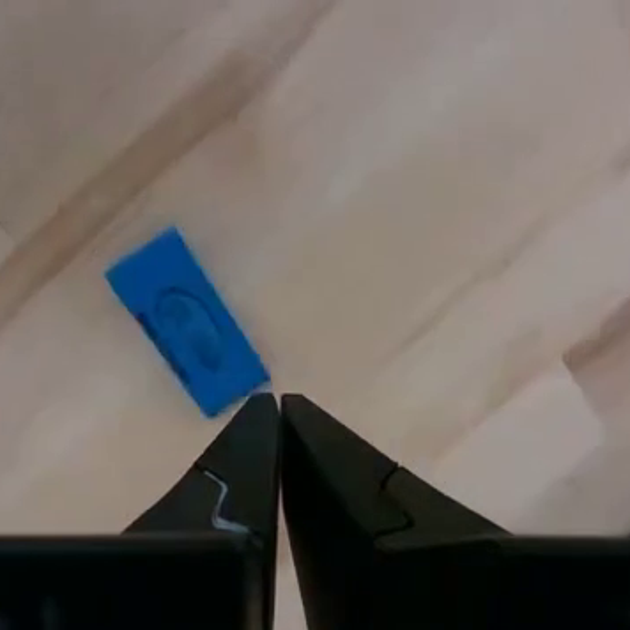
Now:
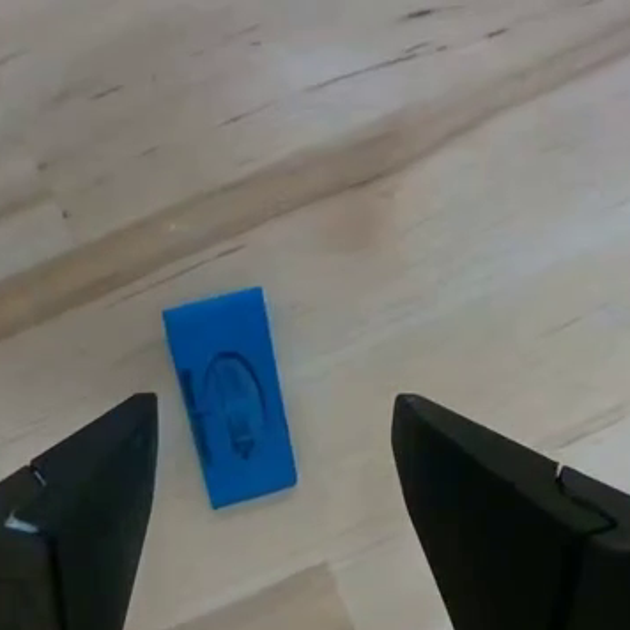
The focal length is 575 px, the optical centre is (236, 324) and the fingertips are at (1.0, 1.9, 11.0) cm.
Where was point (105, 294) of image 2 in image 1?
[53, 277]
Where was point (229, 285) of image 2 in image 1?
[149, 233]
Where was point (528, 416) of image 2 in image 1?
[434, 266]
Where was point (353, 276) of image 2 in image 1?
[252, 193]
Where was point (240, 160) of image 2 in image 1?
[126, 124]
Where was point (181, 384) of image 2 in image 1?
[141, 325]
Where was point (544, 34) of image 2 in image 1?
out of view
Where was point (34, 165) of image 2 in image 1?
out of view
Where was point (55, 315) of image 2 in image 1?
[22, 307]
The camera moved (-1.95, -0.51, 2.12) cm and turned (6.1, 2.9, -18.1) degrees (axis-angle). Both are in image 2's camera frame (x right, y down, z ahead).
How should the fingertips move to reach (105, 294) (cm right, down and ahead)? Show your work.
Match in image 1: (53, 277)
Lens distortion: small
Corrected for the turn = (53, 277) rotated by (-6.1, -2.9, 18.1) degrees = (37, 278)
Parallax in x = 37 − 105 = -68 px
Pixels from centre = 37 − 236 = -199 px
Depth = (focal length × move right − pixels from centre × move ahead) ÷ parallax = (575 × (-1.95) − (-199) × 2.12) ÷ (-68) = (-1121.25 − (-421.88)) ÷ (-68) = -699.37 ÷ (-68) = 10.3 cm
Right of the camera = (x − centre x) × depth ÷ focal length = (105 − 236) × 10.3 ÷ 575 = -2.3 cm
Down from the camera = (y − centre y) × depth ÷ focal length = (294 − 324) × 10.3 ÷ 575 = -0.5 cm
From the fingertips = (right, down, depth) − fingertips = (-2.3, -0.5, 10.3) − (1.0, 1.9, 11.0) = (-3.3, -2.4, -0.7) cm
Would the fingertips close on that exact spot? no
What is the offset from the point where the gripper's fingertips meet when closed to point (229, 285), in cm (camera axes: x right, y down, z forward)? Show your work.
Match in image 1: (149, 233)
Lens distortion: small
Corrected for the turn = (149, 233) rotated by (-6.1, -2.9, 18.1) degrees = (144, 267)
Parallax in x = 144 − 229 = -85 px
Pixels from centre = 144 − 236 = -92 px
Depth = (focal length × move right − pixels from centre × move ahead) ÷ parallax = (575 × (-1.95) − (-92) × 2.12) ÷ (-85) = (-1121.25 − (-195.04)) ÷ (-85) = -926.21 ÷ (-85) = 10.9 cm
Right of the camera = (x − centre x) × depth ÷ focal length = (229 − 236) × 10.9 ÷ 575 = -0.1 cm
Down from the camera = (y − centre y) × depth ÷ focal length = (285 − 324) × 10.9 ÷ 575 = -0.7 cm
From the fingertips = (right, down, depth) − fingertips = (-0.1, -0.7, 10.9) − (1.0, 1.9, 11.0) = (-1.1, -2.6, -0.1) cm
Would the fingertips close on that exact spot? no
